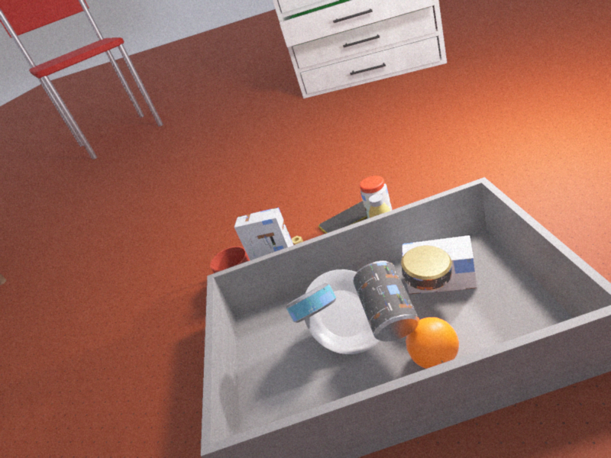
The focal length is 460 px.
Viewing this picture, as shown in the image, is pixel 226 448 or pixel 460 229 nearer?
pixel 226 448

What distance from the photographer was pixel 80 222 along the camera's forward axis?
1.70 metres

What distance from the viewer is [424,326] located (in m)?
0.71

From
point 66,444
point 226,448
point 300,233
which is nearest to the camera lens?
point 226,448

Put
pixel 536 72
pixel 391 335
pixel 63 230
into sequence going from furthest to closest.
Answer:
pixel 63 230 > pixel 536 72 > pixel 391 335

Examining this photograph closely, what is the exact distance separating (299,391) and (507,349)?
354mm

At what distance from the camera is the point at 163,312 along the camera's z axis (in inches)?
42.89

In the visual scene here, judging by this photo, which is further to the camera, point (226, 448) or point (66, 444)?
point (66, 444)

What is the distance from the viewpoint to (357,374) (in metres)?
0.78

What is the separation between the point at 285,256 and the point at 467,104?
0.94 m

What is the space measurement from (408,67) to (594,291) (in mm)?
1494

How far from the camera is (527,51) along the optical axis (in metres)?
1.74

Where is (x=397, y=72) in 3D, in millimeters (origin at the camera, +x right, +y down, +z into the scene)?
(395, -670, 1962)

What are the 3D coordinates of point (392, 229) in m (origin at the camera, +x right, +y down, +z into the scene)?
(0.180, 0.001, 0.940)

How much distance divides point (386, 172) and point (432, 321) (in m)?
0.68

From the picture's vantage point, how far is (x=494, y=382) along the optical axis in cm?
62.4

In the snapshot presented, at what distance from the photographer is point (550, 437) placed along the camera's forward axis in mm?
605

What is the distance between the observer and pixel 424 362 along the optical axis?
0.70 metres

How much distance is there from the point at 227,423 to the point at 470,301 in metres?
0.47

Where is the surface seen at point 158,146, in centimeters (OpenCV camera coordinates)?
(-70.1, -39.5, 217.9)

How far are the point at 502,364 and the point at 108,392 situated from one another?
0.75 m

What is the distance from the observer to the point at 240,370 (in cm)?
86.2

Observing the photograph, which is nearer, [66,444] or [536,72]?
[66,444]
